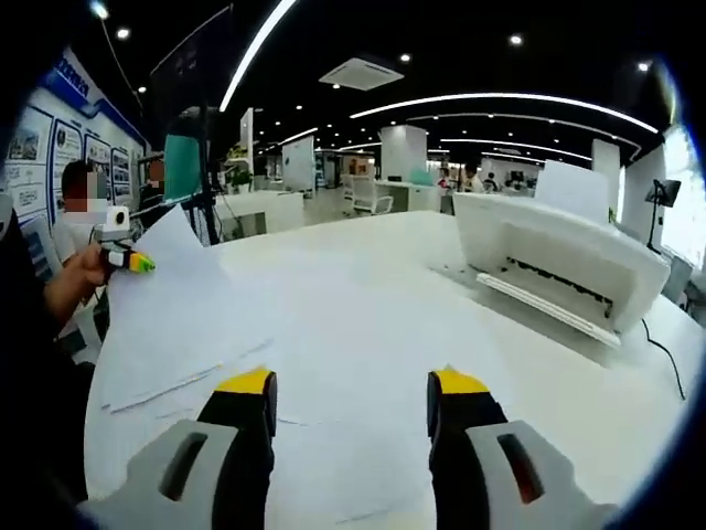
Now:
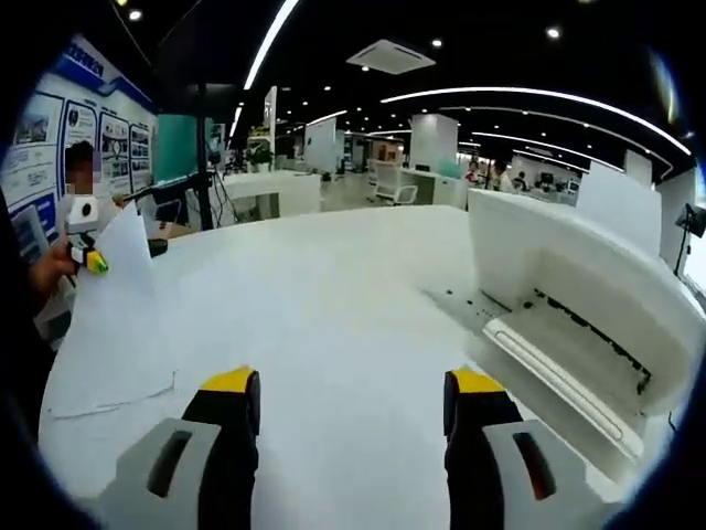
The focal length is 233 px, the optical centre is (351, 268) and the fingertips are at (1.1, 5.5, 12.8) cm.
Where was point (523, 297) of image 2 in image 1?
[500, 265]
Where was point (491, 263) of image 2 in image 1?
[474, 242]
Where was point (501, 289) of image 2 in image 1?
[483, 260]
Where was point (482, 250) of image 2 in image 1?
[468, 237]
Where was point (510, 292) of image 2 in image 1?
[491, 262]
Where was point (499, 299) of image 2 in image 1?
[483, 269]
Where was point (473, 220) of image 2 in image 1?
[459, 217]
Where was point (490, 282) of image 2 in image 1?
[475, 257]
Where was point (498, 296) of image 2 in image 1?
[482, 266]
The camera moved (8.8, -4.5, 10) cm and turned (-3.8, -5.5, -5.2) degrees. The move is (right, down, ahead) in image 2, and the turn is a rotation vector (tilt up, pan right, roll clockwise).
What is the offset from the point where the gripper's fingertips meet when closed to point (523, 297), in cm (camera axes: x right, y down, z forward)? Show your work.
Match in image 1: (500, 265)
Lens distortion: too large to triangulate
Estimated depth ≈ 24.1 cm
Right of the camera ≈ 22.3 cm
Down from the camera ≈ 3.8 cm
Offset = (right, down, depth) - fingertips = (22.3, 3.8, 24.1) - (1.1, 5.5, 12.8) = (21.2, -1.7, 11.3) cm
Between the fingers? no
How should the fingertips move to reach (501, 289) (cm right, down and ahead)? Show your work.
Match in image 1: (483, 260)
Lens distortion: too large to triangulate
Estimated depth ≈ 26.0 cm
Right of the camera ≈ 19.7 cm
Down from the camera ≈ 2.8 cm
Offset = (right, down, depth) - fingertips = (19.7, 2.8, 26.0) - (1.1, 5.5, 12.8) = (18.6, -2.7, 13.2) cm
Between the fingers? no
